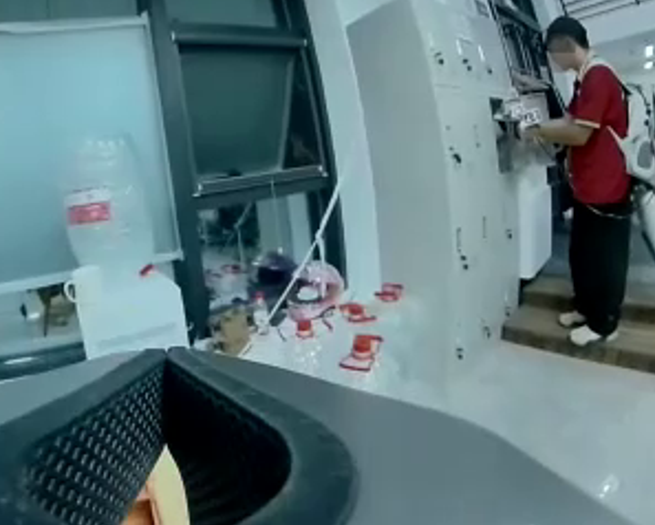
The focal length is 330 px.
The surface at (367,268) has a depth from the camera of 193.8 centimeters.
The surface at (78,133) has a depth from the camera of 104.7 centimeters.
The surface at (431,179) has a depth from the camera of 153.8 centimeters.
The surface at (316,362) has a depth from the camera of 139.3 centimeters.
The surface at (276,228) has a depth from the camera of 228.1 centimeters.
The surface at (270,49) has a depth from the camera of 159.3 centimeters.
